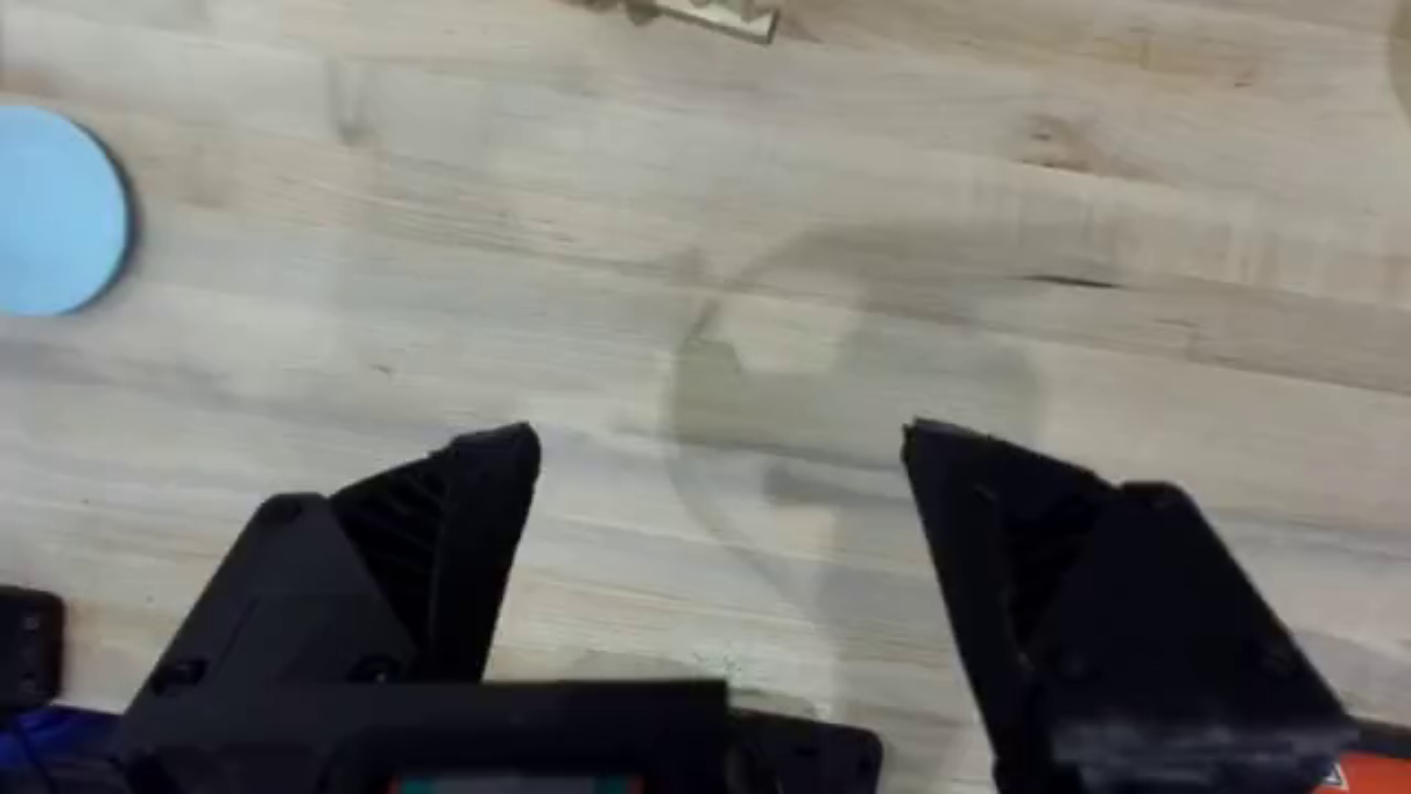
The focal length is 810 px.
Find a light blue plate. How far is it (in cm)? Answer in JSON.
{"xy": [60, 186], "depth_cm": 44.7}
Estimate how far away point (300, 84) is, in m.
0.441
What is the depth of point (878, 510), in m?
0.459
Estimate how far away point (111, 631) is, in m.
0.487
